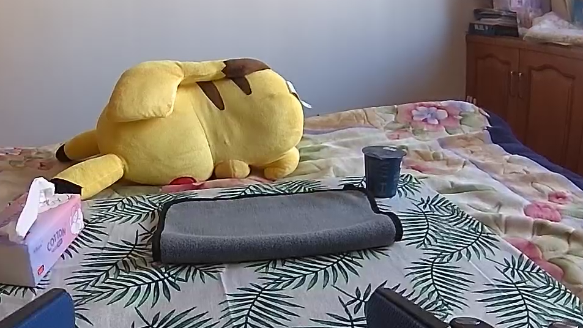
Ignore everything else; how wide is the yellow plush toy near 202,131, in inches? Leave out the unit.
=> 8.6
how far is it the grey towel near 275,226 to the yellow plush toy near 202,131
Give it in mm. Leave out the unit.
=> 302
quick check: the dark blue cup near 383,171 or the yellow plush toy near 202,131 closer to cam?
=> dark blue cup
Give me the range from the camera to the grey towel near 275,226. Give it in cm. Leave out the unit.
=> 55.0
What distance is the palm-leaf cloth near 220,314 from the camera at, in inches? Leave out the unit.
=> 16.0
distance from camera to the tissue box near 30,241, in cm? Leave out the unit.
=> 45.1
